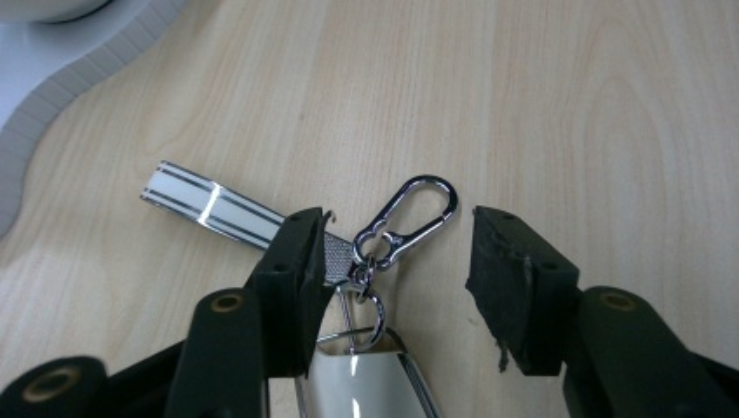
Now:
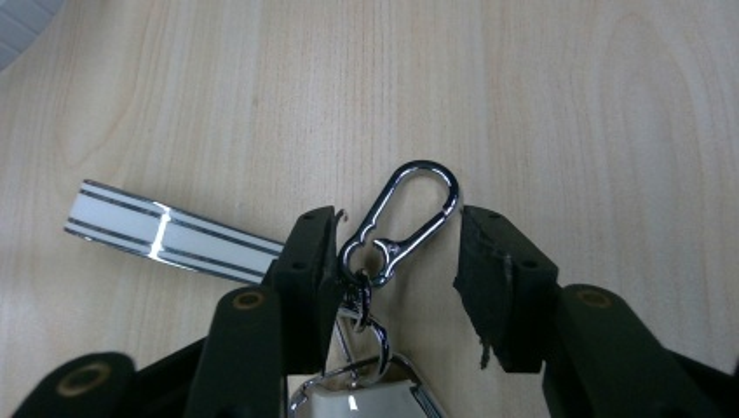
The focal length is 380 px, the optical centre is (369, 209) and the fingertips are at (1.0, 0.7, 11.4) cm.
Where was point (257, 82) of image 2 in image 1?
[305, 103]
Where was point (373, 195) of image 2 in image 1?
[387, 199]
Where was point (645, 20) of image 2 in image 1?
[627, 83]
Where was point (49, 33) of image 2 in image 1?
[150, 53]
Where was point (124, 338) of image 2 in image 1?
[167, 294]
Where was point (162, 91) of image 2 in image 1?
[229, 102]
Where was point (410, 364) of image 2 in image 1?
[400, 335]
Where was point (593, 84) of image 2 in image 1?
[579, 129]
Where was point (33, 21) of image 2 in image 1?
[141, 43]
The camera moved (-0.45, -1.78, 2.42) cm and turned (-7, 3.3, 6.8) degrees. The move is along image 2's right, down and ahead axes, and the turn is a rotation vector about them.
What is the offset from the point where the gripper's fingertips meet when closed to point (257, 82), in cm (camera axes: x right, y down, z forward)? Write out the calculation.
In image 1: (305, 103)
Lens distortion: small
With the camera's turn undone = (305, 103) rotated by (7, -3.3, -6.8) degrees = (263, 60)
Parallax in y = 60 - 82 = -22 px
Pixels from centre = 60 - 209 = -149 px
Depth = (focal length * move down - pixels from centre * move ahead) / parallax = (380 * (-1.78) - (-149) * 2.42) / (-22) = (-676.4 - (-360.58)) / (-22) = -315.82 / (-22) = 14.4 cm
Right of the camera = (x - centre x) * depth / focal length = (257 - 369) * 14.4 / 380 = -4.2 cm
Down from the camera = (y - centre y) * depth / focal length = (82 - 209) * 14.4 / 380 = -4.8 cm
From the fingertips = (right, down, depth) - fingertips = (-4.2, -4.8, 14.4) - (1.0, 0.7, 11.4) = (-5.2, -5.5, 3.0) cm
If I closed now, would that point be between the fingertips? no
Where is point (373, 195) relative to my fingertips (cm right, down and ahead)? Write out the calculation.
In image 1: (387, 199)
Lens distortion: small
With the camera's turn undone = (387, 199) rotated by (7, -3.3, -6.8) degrees = (361, 152)
Parallax in y = 152 - 195 = -43 px
Pixels from centre = 152 - 209 = -57 px
Depth = (focal length * move down - pixels from centre * move ahead) / parallax = (380 * (-1.78) - (-57) * 2.42) / (-43) = (-676.4 - (-137.94)) / (-43) = -538.46 / (-43) = 12.5 cm
Right of the camera = (x - centre x) * depth / focal length = (373 - 369) * 12.5 / 380 = 0.1 cm
Down from the camera = (y - centre y) * depth / focal length = (195 - 209) * 12.5 / 380 = -0.5 cm
From the fingertips = (right, down, depth) - fingertips = (0.1, -0.5, 12.5) - (1.0, 0.7, 11.4) = (-0.9, -1.2, 1.1) cm
If I closed now, would that point be between the fingertips? maybe
